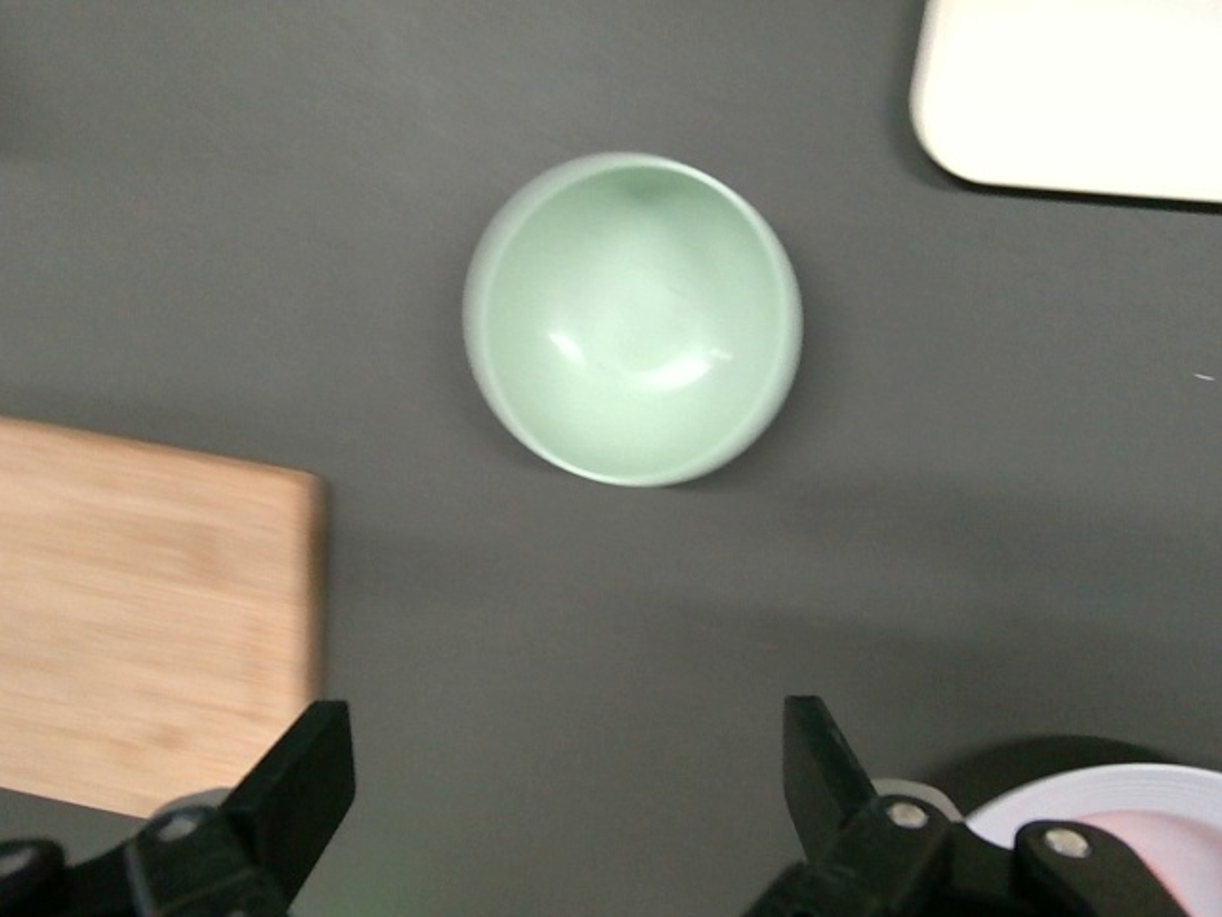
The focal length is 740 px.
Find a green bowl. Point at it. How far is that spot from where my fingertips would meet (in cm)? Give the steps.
Where the fingertips would meet: at (570, 746), depth ≈ 16.4 cm
Green bowl: at (632, 319), depth ≈ 35.6 cm
Forward = object depth - fingertip depth = 35.6 - 16.4 = 19.2 cm
Right of the fingertips ≈ 1.8 cm
Down from the fingertips ≈ -13.3 cm
Total distance = √(forward² + right² + down²) = √(19.2² + 1.8² + (-13.3)²) = 23.4 cm
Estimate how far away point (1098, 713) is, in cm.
37.8
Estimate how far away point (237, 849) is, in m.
0.101
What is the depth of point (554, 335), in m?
0.354
